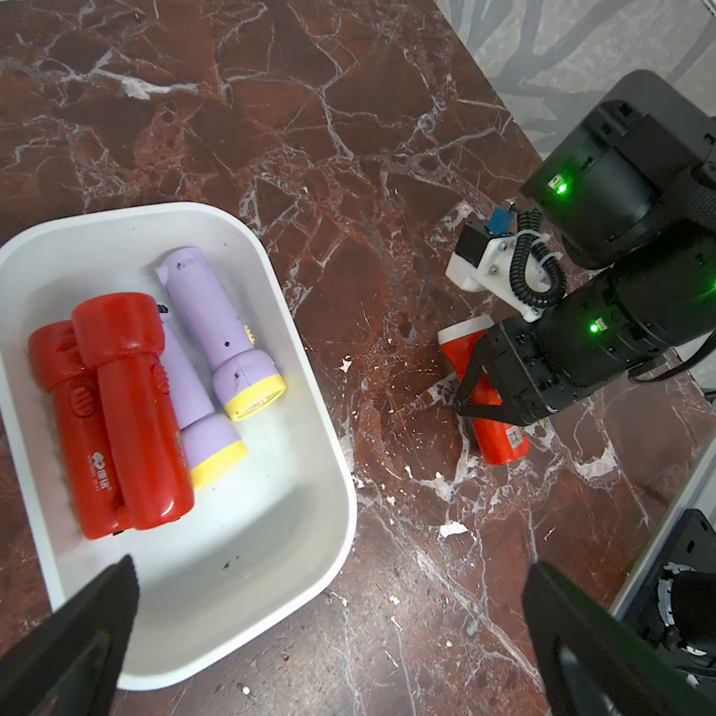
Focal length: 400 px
(1) With respect to the TCP, which is closer, the red flashlight at (499, 438) or the white storage box at (254, 589)?
Solution: white storage box
